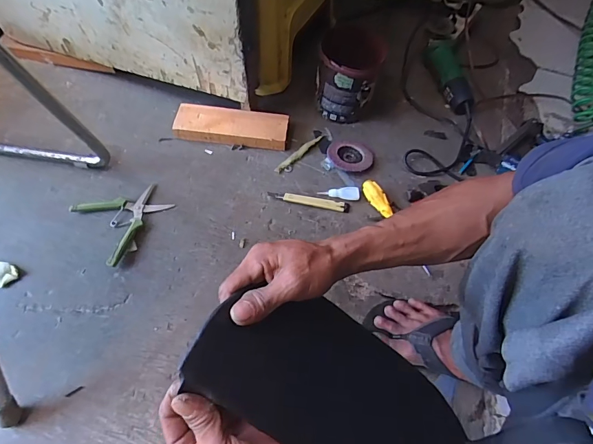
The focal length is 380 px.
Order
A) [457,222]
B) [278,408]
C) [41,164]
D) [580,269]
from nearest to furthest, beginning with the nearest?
[580,269] < [278,408] < [457,222] < [41,164]

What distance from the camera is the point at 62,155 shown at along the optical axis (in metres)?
0.756

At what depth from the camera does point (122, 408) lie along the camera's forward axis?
1.871ft

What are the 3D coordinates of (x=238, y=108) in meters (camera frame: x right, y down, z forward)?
(-0.127, -0.248, 0.842)

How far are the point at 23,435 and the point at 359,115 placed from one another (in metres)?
0.831

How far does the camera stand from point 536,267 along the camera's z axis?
0.940 ft

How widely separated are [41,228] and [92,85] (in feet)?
1.199

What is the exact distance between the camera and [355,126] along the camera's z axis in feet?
2.897

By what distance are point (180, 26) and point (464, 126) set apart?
64.7 cm

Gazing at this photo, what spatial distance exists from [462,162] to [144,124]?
70.2cm

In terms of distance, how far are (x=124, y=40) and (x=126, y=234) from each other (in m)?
0.395

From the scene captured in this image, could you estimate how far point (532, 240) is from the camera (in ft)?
0.912

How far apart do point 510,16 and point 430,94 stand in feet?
1.585

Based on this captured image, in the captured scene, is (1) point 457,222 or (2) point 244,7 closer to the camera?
(1) point 457,222

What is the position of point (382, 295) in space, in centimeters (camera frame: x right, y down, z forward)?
(15.3, 13.2, 68.4)

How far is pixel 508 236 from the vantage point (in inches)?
12.09

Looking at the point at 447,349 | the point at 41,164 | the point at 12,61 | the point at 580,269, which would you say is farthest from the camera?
the point at 41,164

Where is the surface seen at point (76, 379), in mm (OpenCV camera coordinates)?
(-334, 239, 584)

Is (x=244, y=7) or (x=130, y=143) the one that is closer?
(x=244, y=7)

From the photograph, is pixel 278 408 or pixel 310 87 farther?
pixel 310 87

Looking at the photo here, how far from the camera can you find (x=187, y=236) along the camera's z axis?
27.98 inches

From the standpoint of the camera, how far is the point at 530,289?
0.308 metres

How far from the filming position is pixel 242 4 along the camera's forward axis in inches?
25.33
